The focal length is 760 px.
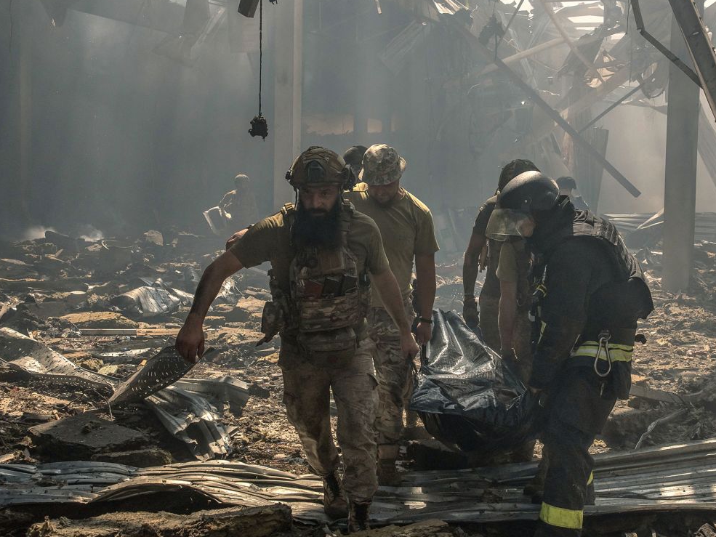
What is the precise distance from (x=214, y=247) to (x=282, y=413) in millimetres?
10226

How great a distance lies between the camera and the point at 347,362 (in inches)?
137

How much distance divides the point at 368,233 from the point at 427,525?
4.28 feet

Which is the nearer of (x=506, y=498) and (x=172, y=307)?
(x=506, y=498)

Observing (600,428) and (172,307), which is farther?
(172,307)

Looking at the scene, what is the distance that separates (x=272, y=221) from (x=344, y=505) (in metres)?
1.36

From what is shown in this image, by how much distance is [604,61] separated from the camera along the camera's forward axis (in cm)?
1514

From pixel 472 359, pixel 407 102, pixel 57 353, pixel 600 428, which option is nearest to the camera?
pixel 600 428

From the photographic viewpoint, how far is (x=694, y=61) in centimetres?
446

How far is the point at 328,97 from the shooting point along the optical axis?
55.2ft

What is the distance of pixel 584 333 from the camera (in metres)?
3.45

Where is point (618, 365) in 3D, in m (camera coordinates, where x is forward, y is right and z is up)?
(3.40, 1.19, -0.45)

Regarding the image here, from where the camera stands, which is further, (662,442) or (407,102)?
(407,102)

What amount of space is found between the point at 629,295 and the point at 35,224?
50.4 ft

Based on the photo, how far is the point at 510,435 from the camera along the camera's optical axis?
12.4 feet

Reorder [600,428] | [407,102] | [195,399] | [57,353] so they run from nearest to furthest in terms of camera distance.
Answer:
[600,428] < [195,399] < [57,353] < [407,102]

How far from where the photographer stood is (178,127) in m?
18.7

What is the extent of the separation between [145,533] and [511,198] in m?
2.19

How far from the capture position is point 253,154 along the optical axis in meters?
18.4

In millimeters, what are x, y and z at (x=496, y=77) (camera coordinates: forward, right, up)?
(16796, 3108, 4269)

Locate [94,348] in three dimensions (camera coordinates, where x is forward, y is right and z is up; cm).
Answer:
(790, -266, -81)

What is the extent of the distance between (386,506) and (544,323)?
1165mm

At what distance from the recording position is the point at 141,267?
12.8 metres
